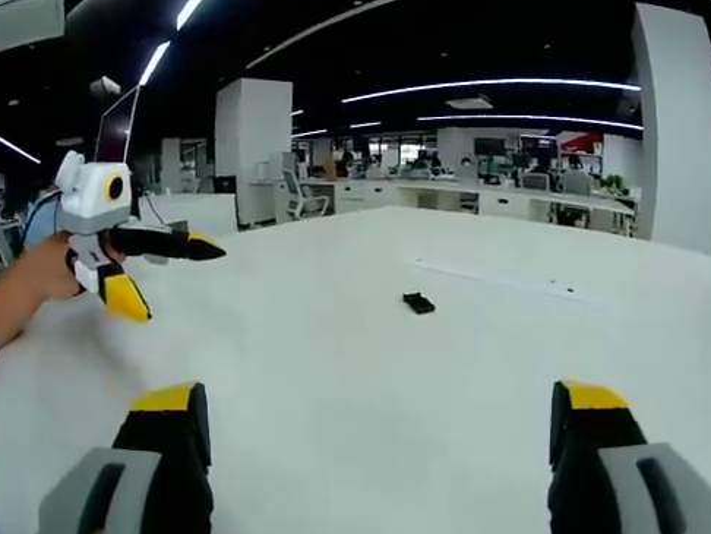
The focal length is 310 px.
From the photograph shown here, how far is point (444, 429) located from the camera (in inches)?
6.12

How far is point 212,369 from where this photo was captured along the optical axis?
21.6 cm

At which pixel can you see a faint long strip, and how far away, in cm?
(498, 280), 37.4 cm

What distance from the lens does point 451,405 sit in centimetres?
17.3

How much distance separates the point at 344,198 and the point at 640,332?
305.9cm

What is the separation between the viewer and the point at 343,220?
83.2 centimetres

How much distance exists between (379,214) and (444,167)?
4.391m

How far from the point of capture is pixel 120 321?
279mm

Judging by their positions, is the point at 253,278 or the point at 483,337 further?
the point at 253,278

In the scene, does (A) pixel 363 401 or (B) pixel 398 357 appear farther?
(B) pixel 398 357

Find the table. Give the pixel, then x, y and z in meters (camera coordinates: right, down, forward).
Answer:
[381, 360], at (0.019, 0.072, 0.229)

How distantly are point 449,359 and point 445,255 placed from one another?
294 mm

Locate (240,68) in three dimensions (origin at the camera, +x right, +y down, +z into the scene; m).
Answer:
(-1.832, -3.014, 3.794)

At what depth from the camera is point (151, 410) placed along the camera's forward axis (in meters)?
0.075

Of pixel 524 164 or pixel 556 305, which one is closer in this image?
pixel 556 305

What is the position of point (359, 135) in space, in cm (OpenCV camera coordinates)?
(4.0, -237.9, 524.3)

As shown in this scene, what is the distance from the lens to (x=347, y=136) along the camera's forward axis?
526.3 cm

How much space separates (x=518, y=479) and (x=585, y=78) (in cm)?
504.6

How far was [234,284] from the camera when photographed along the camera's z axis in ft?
1.288
